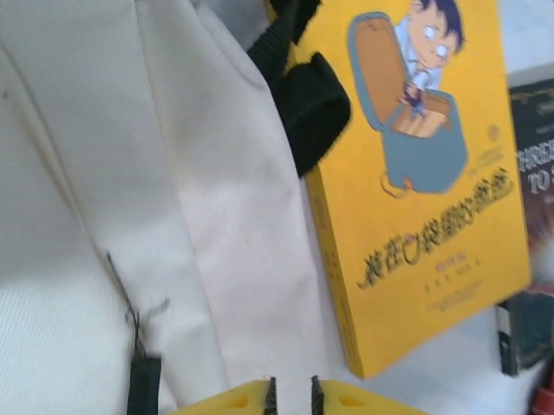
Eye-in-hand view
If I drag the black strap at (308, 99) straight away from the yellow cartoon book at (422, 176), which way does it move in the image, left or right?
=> Left.
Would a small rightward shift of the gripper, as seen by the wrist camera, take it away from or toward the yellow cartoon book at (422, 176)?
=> Toward.
